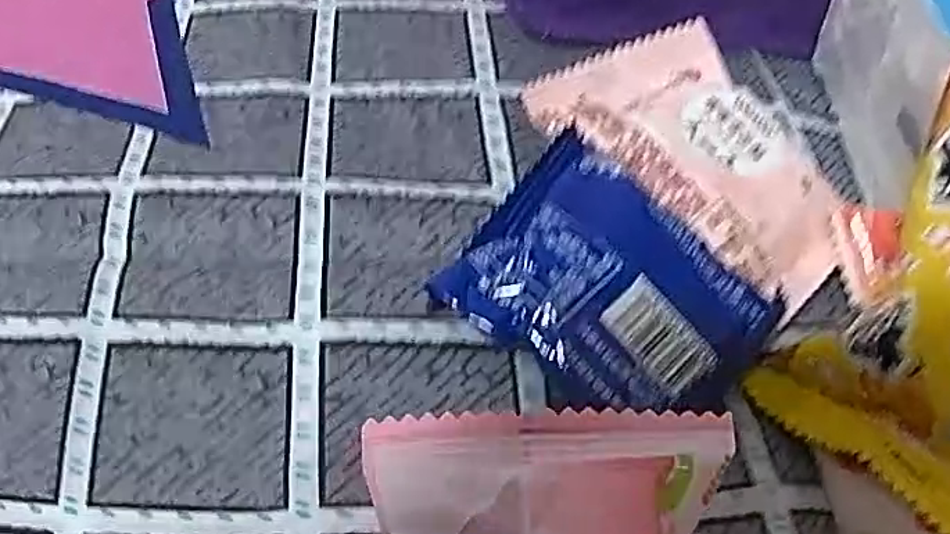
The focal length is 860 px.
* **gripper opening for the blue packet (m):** 0.057
